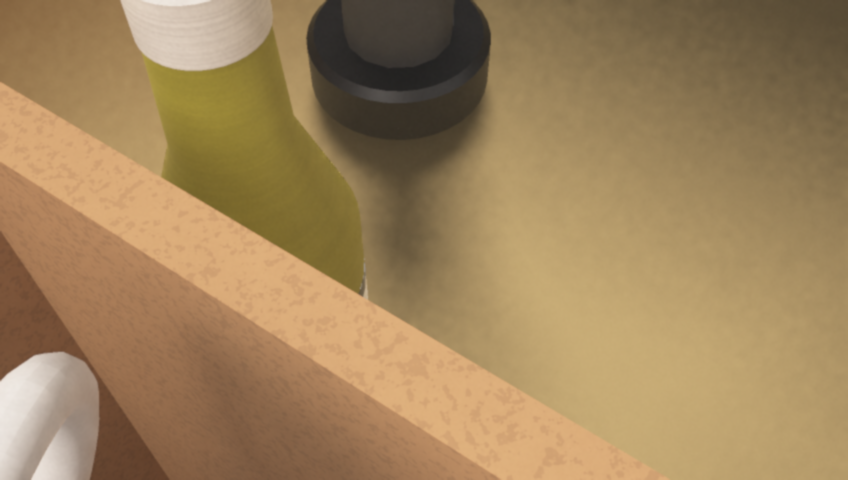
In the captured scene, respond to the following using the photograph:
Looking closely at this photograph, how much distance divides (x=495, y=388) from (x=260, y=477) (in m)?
0.116

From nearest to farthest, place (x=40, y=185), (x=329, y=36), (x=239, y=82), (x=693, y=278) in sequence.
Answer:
(x=40, y=185) < (x=239, y=82) < (x=693, y=278) < (x=329, y=36)

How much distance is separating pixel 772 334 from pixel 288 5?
12.52 inches

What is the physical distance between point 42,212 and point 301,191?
7.0cm

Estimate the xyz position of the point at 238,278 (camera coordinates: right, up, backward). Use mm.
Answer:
(-31, -6, -145)

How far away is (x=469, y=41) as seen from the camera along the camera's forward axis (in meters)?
0.444

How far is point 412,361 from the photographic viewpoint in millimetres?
137

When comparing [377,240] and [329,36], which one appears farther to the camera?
[329,36]

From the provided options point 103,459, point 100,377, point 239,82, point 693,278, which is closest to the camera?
point 239,82

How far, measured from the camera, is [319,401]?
0.151 m

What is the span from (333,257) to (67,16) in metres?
0.347

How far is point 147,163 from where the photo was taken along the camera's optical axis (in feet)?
1.452

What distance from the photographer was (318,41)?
1.454 feet

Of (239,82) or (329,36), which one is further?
(329,36)

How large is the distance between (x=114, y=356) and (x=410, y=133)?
0.244 meters

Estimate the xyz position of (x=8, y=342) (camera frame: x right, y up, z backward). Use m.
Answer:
(-0.104, -0.026, -0.220)

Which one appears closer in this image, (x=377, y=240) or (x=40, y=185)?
(x=40, y=185)

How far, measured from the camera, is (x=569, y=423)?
0.131 meters

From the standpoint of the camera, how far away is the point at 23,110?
166 mm

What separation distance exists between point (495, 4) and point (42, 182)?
15.48 inches

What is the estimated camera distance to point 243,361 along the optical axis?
6.32 inches

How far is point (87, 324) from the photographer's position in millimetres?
218

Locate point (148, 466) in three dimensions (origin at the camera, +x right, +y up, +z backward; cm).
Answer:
(-9.9, -8.2, -31.6)
